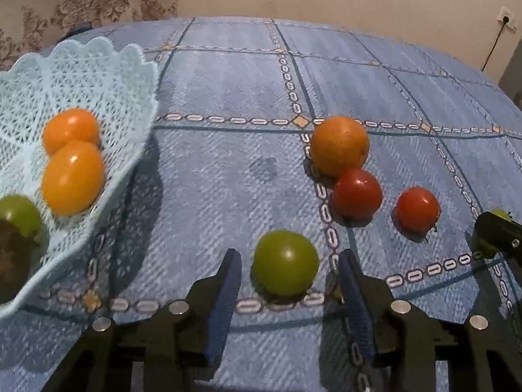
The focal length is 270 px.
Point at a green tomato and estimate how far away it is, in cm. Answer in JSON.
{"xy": [286, 260], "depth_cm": 10.8}
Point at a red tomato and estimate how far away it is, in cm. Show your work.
Location: (357, 197)
Edges: (351, 219), (364, 170)
Apparent span = √((364 - 351)² + (219 - 170)²) = 51 px
Real span ≈ 2.8 cm
Distance from the camera = focal length · real span / apparent span = 270 · 2.8 / 51 = 14.8 cm
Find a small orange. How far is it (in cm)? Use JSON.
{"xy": [73, 177], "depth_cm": 10.4}
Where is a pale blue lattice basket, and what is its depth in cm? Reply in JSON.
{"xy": [112, 91], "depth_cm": 15.1}
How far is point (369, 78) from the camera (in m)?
0.272
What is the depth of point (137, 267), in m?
0.112
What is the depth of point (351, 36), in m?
0.374
